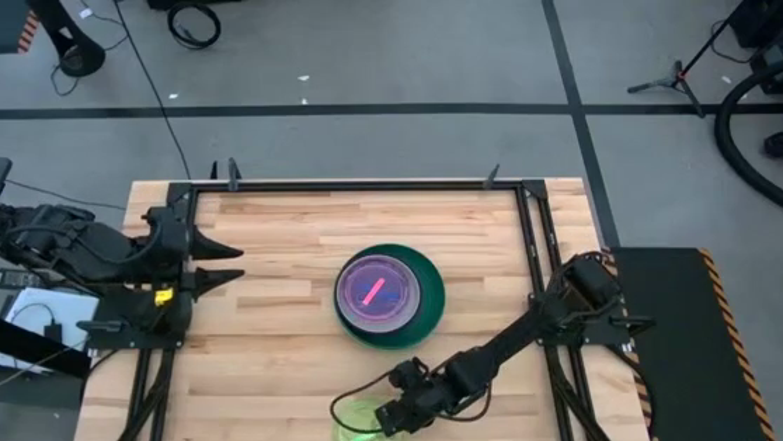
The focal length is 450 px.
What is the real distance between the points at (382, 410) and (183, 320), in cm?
43.6
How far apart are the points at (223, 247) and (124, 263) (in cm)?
13.2
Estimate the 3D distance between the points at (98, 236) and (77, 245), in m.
0.022
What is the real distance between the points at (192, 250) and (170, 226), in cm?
9.8
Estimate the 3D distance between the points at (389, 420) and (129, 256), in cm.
53.4
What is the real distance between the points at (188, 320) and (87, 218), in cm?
17.4
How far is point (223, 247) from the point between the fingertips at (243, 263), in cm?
3.6
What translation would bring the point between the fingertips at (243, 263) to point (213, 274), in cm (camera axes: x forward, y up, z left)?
-4.0, -1.5, 3.1
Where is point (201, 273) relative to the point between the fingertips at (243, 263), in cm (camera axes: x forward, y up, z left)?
-5.8, -1.2, 4.2
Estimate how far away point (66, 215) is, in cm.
56.4
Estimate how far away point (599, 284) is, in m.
0.664
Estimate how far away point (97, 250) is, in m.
0.492
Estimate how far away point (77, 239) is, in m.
0.489
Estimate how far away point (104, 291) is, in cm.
84.5
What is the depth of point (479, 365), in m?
0.736
